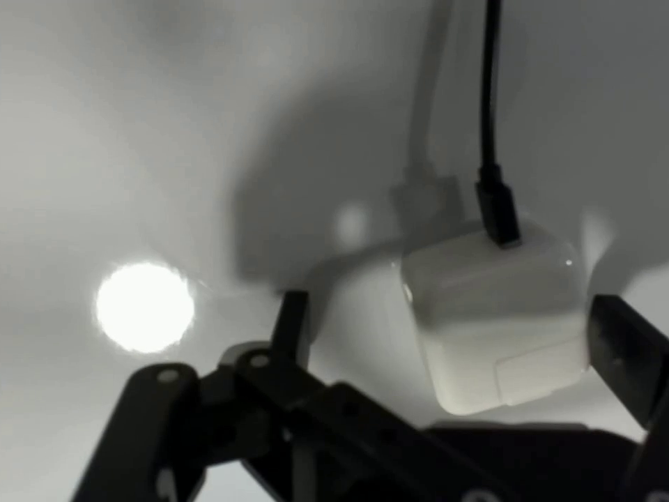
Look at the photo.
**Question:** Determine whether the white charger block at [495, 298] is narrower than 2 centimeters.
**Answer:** Nope.

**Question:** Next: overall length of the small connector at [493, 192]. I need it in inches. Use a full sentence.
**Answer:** In real life, the small connector at [493, 192] is about 0.9 inches long.

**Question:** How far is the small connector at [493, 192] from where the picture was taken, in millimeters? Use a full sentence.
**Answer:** The range from the camera to the small connector at [493, 192] is 130 millimeters.

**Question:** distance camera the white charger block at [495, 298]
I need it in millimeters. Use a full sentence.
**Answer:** The range from the camera to the white charger block at [495, 298] is 134 millimeters.

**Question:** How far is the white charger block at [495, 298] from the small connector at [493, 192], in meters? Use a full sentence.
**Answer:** As the crow flies, the white charger block at [495, 298] to the small connector at [493, 192] is 0.028 meters.

